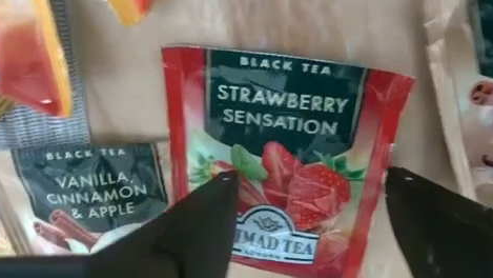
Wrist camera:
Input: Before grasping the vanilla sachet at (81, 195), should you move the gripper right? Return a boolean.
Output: False
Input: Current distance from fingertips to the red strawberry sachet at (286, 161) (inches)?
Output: Distance is 0.8 inches.
